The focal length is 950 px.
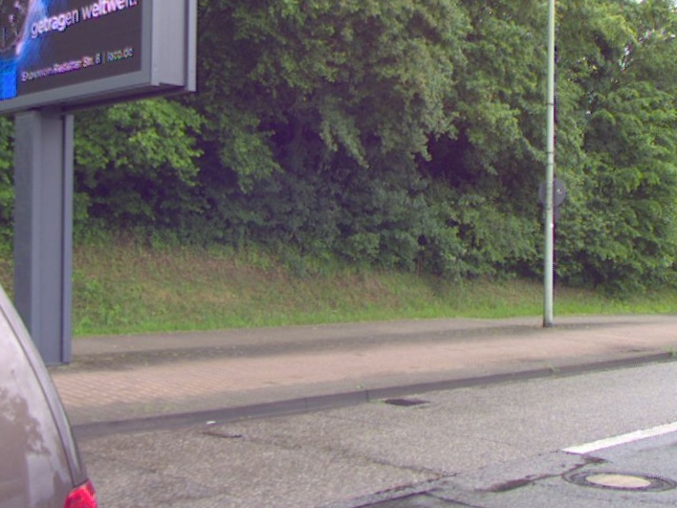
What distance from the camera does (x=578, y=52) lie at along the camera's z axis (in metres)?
27.1

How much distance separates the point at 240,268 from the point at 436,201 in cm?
721

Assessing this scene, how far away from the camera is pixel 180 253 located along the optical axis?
64.9 feet

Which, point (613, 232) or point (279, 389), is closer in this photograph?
point (279, 389)

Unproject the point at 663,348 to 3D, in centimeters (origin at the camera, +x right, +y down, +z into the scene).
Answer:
(533, 152, 1659)

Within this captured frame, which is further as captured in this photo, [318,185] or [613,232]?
[613,232]

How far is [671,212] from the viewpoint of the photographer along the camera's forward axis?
99.6 ft

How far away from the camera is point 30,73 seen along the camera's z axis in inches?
430

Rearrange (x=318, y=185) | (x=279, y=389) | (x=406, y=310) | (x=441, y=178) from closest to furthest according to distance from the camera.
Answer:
1. (x=279, y=389)
2. (x=406, y=310)
3. (x=318, y=185)
4. (x=441, y=178)

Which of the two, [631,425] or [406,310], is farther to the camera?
[406,310]

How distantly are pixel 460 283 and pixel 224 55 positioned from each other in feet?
30.5

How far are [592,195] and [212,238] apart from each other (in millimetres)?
12913

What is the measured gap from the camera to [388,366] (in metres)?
12.6

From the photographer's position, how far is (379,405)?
10.2 metres

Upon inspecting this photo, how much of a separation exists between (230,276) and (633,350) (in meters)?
8.07

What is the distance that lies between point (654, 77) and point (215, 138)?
17677 mm

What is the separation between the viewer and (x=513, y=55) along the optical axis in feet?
75.0

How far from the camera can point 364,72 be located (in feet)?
64.4

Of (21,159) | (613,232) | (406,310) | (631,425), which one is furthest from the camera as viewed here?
(613,232)

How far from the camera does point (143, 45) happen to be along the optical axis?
9.36 meters

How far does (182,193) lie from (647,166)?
16032 millimetres

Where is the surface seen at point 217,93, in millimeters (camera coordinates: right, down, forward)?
(-2493, -3148, 19211)

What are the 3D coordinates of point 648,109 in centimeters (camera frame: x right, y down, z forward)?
(917, -415, 2975)
